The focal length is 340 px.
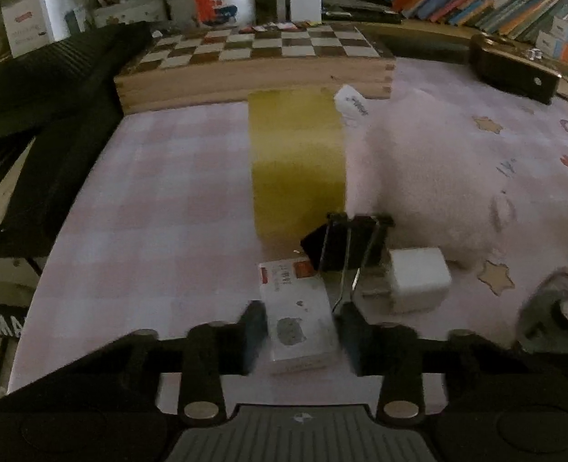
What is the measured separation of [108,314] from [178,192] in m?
0.102

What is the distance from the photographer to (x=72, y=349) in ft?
0.515

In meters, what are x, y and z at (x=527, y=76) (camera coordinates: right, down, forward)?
(0.321, -0.207, 0.333)

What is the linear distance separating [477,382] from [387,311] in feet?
0.349

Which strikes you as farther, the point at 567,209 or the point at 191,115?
the point at 191,115

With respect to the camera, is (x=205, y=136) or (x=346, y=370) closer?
(x=346, y=370)

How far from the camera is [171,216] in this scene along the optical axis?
0.221m

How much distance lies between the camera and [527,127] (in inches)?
11.80

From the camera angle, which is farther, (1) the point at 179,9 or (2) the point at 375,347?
(1) the point at 179,9

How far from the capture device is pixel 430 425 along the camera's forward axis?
54 millimetres

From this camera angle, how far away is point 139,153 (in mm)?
275

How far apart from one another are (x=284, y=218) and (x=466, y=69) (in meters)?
0.434

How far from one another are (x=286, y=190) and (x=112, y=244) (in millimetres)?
136

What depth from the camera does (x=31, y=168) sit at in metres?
0.241

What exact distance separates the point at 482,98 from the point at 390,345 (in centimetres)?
38.1

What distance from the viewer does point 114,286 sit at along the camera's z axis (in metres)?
0.186

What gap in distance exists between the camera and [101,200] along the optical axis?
23.7cm

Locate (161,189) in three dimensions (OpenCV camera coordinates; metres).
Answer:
(-0.091, -0.030, 0.240)

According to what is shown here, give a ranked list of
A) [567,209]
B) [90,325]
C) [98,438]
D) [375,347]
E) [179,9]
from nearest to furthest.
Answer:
[98,438] < [375,347] < [90,325] < [567,209] < [179,9]

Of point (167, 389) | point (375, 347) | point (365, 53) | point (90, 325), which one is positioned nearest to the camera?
point (375, 347)

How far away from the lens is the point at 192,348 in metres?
0.086

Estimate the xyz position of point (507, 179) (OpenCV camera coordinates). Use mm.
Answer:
(186, -43, 239)

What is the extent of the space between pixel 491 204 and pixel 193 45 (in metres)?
0.341
